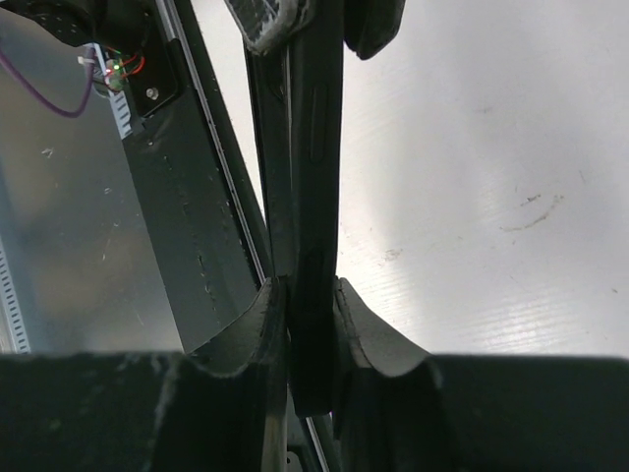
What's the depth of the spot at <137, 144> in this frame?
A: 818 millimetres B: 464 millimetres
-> B
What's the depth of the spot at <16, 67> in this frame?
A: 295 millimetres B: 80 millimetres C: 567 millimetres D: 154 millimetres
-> C
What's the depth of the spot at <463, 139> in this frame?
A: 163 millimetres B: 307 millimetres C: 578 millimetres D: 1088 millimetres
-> B
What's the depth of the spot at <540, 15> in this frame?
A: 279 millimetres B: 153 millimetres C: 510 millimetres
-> A
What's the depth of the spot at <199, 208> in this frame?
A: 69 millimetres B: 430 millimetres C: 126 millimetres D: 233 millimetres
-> B
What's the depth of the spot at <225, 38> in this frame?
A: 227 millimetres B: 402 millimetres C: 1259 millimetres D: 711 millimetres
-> B
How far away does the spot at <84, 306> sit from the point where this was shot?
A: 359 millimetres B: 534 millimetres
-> B
